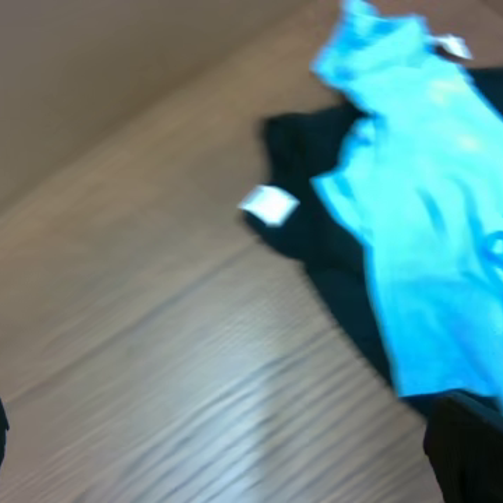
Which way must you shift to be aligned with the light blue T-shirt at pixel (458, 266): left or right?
Right, that's it.
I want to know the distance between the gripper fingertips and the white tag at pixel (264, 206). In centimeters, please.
Looks like 26.6 cm.
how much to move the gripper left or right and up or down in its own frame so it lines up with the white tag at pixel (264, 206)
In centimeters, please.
Shift 3.6 cm right and 4.3 cm down.
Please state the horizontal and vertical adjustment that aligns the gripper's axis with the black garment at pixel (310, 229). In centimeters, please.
It's 7.0 cm right and 5.6 cm down.
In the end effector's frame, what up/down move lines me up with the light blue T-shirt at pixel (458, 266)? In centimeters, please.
You'd move 6.5 cm down.
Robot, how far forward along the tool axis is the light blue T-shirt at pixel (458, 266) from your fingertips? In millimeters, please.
201 mm forward.
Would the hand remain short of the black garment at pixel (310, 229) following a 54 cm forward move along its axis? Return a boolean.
false
